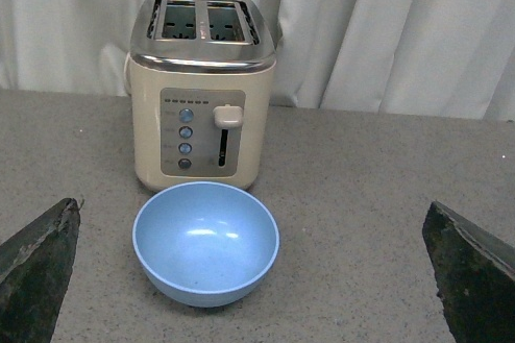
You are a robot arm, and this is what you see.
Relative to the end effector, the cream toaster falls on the left.
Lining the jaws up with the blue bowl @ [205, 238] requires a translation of 13 mm to the left and 249 mm down.
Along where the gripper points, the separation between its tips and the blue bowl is 252 mm.
